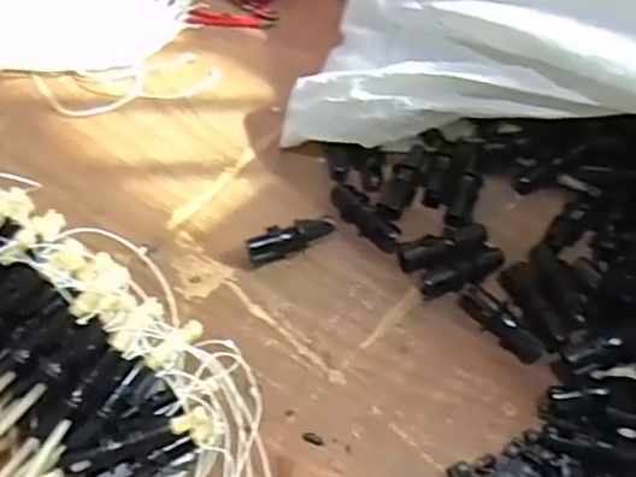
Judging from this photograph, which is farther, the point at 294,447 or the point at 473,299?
the point at 473,299

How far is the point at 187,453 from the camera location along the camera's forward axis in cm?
43.3

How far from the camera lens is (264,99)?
61.4 centimetres

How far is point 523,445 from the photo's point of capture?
1.476 feet

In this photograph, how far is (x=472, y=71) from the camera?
0.487m

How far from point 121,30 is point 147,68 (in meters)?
0.061

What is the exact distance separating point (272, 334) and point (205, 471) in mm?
107

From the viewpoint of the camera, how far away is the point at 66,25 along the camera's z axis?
642 mm

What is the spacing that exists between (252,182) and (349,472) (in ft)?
0.794

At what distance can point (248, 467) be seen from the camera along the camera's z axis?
43.8cm

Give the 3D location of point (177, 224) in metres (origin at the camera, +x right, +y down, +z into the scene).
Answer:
(-0.111, -0.011, 0.545)

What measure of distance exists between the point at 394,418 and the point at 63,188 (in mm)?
312

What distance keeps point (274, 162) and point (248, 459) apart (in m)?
0.247

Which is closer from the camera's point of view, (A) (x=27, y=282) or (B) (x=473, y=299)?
(A) (x=27, y=282)

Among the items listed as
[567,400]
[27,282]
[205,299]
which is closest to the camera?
[27,282]

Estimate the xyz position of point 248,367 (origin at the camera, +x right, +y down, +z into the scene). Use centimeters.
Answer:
(-4.8, 8.9, 47.7)

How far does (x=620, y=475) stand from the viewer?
0.430 m

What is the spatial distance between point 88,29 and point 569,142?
1.444 feet

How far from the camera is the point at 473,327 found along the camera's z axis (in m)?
0.507

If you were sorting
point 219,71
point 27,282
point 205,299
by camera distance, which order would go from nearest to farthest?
point 27,282 → point 205,299 → point 219,71

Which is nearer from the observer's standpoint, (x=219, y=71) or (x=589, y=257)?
(x=589, y=257)

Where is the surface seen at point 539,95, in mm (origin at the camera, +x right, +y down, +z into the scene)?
(146, -94, 465)

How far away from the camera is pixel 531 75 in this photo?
1.525 ft
